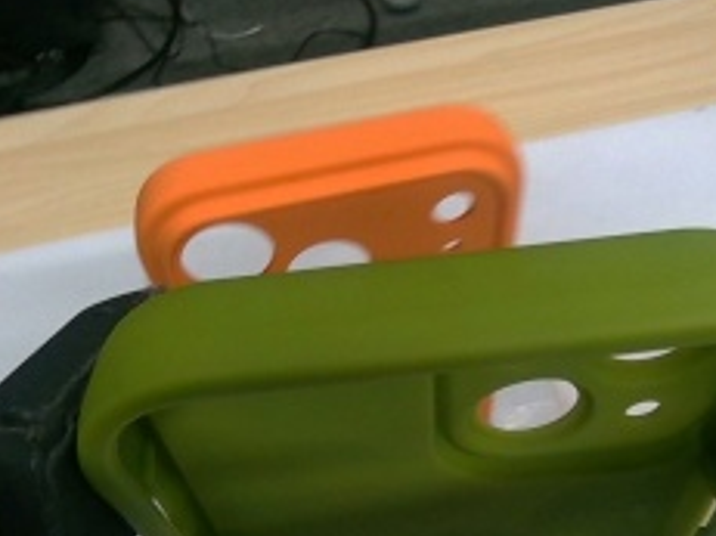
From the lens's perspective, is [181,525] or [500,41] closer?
[181,525]

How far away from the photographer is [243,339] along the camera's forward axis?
6.3cm

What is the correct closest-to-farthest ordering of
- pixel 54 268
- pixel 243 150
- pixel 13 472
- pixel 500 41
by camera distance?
pixel 13 472 → pixel 243 150 → pixel 54 268 → pixel 500 41

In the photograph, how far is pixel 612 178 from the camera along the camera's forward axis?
0.302 metres

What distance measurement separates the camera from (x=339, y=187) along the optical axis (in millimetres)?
117

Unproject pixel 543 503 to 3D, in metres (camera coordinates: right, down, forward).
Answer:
(0.024, 0.031, 0.087)

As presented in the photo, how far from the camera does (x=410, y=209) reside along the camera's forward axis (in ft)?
0.405

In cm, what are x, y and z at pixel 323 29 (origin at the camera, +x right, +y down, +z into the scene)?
(-6.4, -45.4, 128.9)

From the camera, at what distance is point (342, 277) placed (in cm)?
6.7

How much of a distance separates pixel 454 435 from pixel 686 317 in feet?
0.100

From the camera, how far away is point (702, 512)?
0.084 meters

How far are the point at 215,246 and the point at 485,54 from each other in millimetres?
193

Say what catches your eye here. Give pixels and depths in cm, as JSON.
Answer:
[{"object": "green phone case", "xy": [463, 426], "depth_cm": 7.8}, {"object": "orange phone case", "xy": [339, 206], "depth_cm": 11.9}]

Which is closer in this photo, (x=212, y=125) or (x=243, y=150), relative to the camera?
(x=243, y=150)

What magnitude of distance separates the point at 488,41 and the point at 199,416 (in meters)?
0.351

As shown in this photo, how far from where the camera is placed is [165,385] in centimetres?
6.1

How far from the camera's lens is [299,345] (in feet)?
0.202

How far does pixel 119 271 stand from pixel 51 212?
6.7 cm
